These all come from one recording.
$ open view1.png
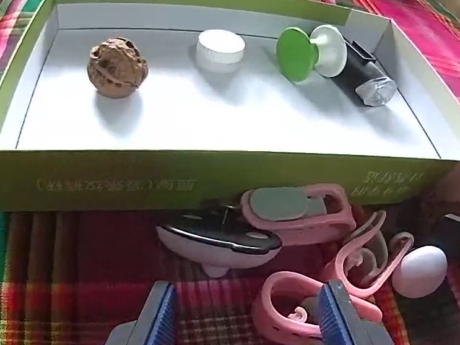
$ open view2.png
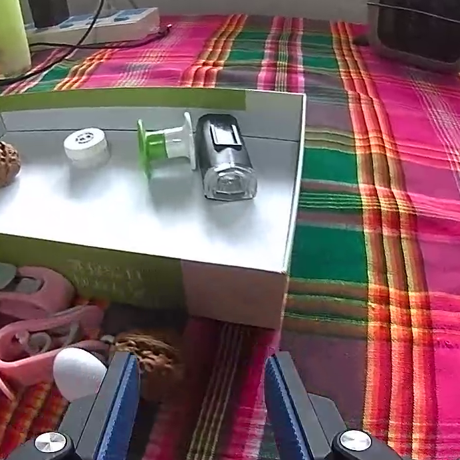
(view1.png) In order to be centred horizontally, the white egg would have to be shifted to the left.
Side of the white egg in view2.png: left.
